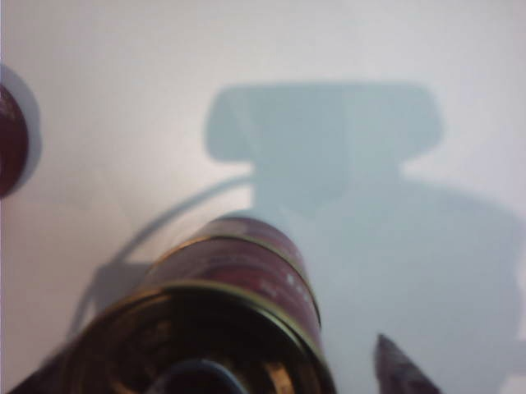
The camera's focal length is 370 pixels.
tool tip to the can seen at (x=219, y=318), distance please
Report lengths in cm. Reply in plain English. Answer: The can seen at (x=219, y=318) lies roughly 2.8 cm from the fingertips.
